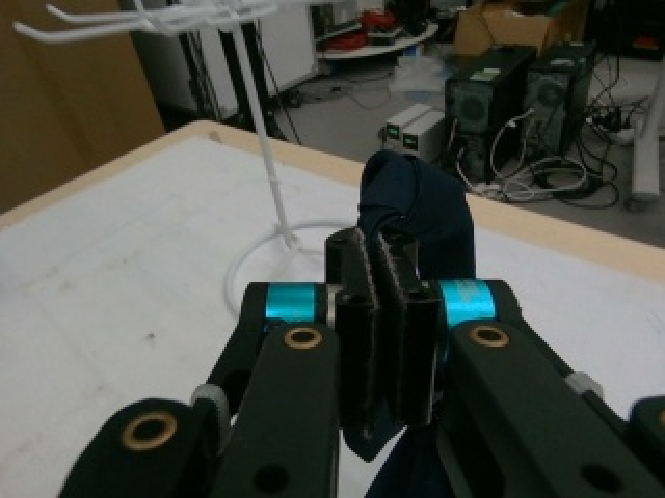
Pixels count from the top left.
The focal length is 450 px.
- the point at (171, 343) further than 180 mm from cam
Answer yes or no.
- yes
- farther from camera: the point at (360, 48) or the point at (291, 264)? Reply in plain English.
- I think the point at (360, 48).
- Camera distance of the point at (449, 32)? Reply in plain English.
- Somewhere near 2833 mm.
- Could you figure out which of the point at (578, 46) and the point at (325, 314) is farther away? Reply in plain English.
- The point at (578, 46) is further.
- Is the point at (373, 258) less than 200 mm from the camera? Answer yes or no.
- yes
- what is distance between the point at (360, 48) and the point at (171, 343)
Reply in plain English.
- I'd say 2683 mm.
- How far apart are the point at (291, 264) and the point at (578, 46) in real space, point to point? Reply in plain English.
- It's about 1660 mm.
